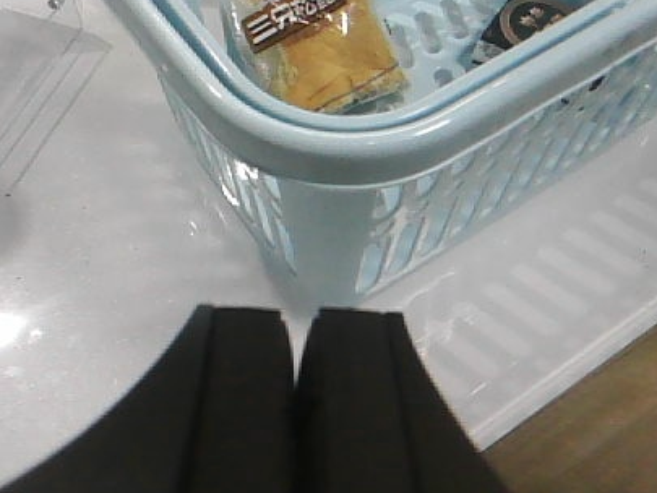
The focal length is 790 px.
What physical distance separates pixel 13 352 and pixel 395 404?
0.35 meters

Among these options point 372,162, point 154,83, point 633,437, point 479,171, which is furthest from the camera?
point 633,437

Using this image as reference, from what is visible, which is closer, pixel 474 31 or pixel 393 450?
pixel 393 450

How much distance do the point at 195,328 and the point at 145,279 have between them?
324 mm

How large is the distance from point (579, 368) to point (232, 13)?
0.884ft

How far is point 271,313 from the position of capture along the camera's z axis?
113mm

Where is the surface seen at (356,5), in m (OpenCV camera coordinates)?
(0.015, -0.132, 0.428)

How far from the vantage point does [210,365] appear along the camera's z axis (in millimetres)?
98

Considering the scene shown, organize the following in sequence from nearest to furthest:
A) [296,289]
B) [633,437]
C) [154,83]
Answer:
[296,289], [154,83], [633,437]

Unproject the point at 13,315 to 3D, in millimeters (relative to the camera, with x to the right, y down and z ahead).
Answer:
(-162, 35, 409)

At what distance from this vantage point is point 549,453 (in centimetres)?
119.6

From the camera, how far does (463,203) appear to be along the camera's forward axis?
0.39 metres

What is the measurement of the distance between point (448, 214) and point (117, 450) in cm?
31.5

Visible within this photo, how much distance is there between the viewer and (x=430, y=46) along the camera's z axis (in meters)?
0.49

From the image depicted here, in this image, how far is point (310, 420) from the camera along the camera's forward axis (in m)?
0.09

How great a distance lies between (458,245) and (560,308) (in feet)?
0.20

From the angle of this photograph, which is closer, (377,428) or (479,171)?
(377,428)

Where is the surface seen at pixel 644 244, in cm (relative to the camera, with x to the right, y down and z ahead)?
(16.7, -0.2, 43.2)

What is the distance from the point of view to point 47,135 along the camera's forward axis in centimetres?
46.7

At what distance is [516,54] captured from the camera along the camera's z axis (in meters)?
0.26

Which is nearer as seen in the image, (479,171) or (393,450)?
(393,450)

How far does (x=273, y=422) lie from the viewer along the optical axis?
89 millimetres

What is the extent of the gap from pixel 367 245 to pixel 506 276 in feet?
0.35
